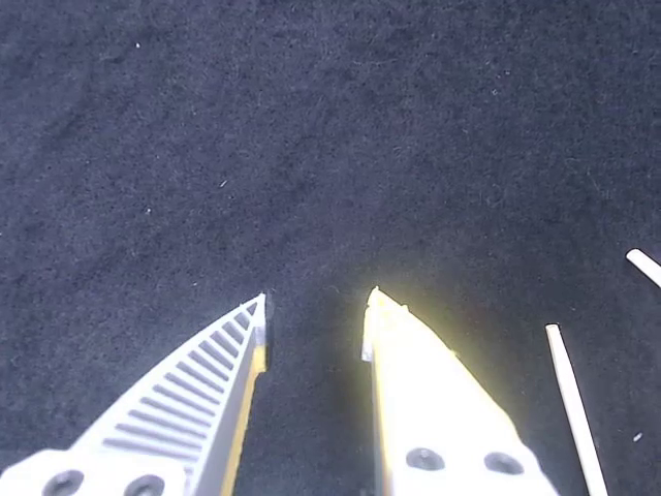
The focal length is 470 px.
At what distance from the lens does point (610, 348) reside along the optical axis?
6.64 inches

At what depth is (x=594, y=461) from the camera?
166 mm

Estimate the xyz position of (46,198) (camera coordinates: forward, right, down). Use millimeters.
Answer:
(156, -89, -14)

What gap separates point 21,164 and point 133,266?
0.050 m

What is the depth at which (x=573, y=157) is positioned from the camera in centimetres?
17.0

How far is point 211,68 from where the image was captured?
16.0 cm

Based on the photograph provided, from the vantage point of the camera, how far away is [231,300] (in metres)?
0.158

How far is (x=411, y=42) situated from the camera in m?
0.166

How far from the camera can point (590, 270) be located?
0.169 m

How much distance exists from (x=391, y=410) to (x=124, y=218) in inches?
4.37

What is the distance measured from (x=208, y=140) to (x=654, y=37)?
168 millimetres

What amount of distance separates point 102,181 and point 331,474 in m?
0.125

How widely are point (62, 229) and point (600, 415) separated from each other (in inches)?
7.73

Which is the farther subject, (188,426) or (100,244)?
(100,244)

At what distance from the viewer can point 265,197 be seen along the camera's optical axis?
0.160m

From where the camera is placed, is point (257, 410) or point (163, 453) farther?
point (257, 410)

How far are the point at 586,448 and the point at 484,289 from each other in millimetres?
67

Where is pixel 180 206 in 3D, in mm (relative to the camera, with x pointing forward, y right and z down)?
(158, -47, -12)

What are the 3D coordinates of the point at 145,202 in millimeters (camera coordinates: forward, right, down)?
(158, -58, -13)

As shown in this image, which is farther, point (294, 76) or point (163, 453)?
point (294, 76)

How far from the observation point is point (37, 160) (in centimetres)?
15.6
